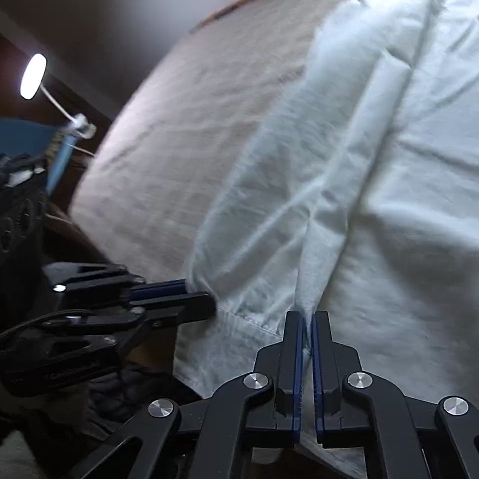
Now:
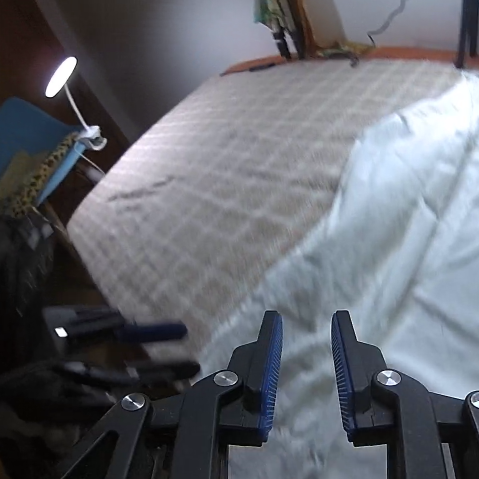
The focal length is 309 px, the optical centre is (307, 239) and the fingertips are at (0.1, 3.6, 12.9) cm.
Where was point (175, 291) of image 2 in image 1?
[163, 219]
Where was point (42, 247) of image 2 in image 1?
[28, 190]
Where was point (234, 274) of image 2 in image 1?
[213, 180]
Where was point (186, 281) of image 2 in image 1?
[172, 205]
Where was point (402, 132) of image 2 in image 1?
[361, 9]
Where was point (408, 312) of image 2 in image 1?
[396, 160]
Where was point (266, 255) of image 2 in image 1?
[241, 151]
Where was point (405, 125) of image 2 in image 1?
[363, 4]
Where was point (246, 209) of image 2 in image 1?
[221, 122]
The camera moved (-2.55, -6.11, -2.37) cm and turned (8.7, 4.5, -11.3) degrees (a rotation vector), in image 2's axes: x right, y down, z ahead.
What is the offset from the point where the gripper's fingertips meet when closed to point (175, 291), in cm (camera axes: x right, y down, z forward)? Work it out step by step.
In image 1: (163, 219)
Lens distortion: too large to triangulate
Depth ≈ 29.2 cm
Right of the camera ≈ -13.4 cm
Down from the camera ≈ 5.3 cm
From the fingertips = (right, down, depth) - fingertips = (-13.4, 5.3, 29.2) - (0.1, 3.6, 12.9) = (-13.5, 1.7, 16.3) cm
Is that point where the fingertips would close? no
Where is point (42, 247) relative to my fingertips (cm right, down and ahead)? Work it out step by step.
In image 1: (28, 190)
Lens distortion: too large to triangulate
Depth ≈ 15.2 cm
Right of the camera ≈ -18.0 cm
Down from the camera ≈ 0.5 cm
From the fingertips = (right, down, depth) - fingertips = (-18.0, 0.5, 15.2) - (0.1, 3.6, 12.9) = (-18.1, -3.1, 2.3) cm
Is that point where the fingertips would close? no
